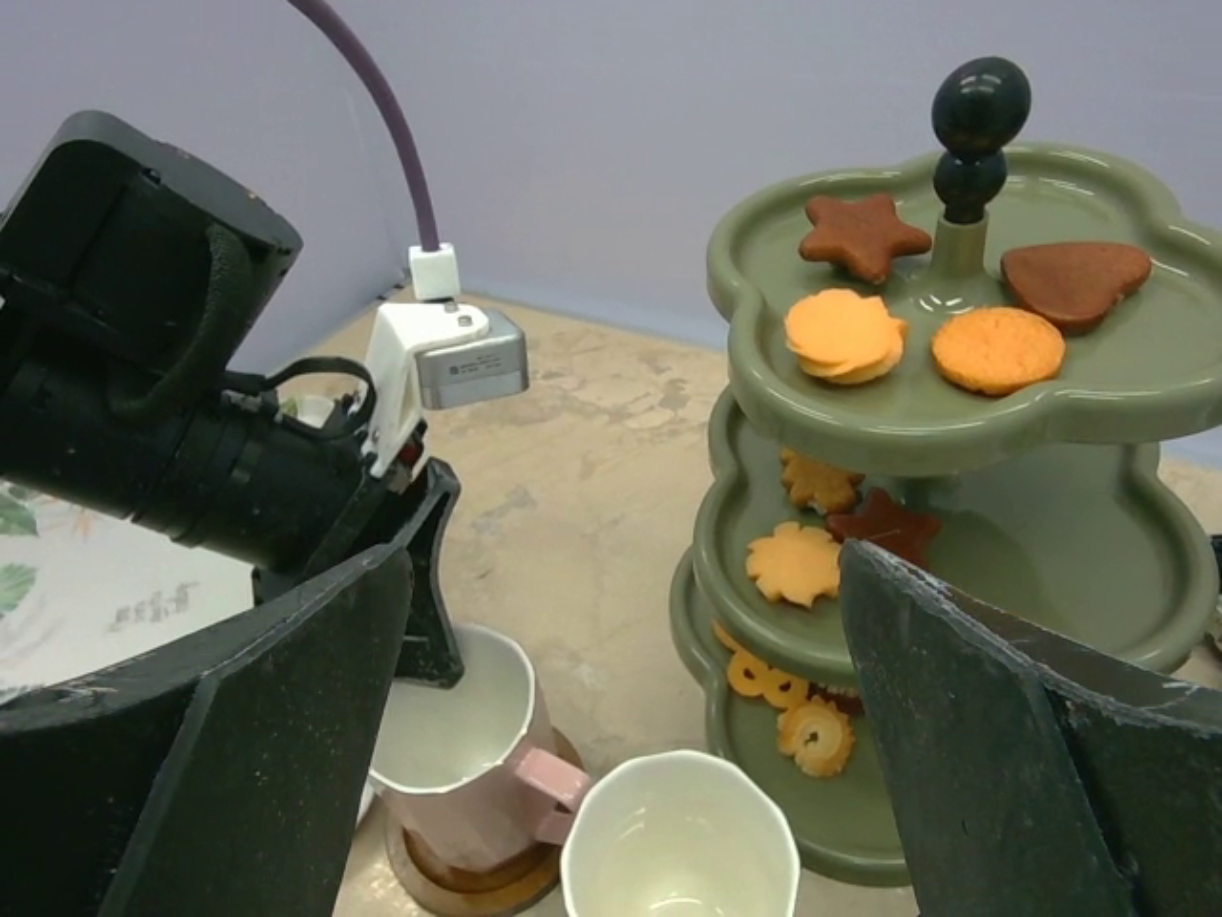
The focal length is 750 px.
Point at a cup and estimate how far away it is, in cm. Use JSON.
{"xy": [676, 835], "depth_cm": 28.5}
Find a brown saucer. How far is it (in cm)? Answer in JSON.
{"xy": [443, 889], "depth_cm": 37.0}
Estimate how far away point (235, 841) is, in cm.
8.5
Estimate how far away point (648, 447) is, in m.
0.62
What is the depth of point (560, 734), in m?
0.43
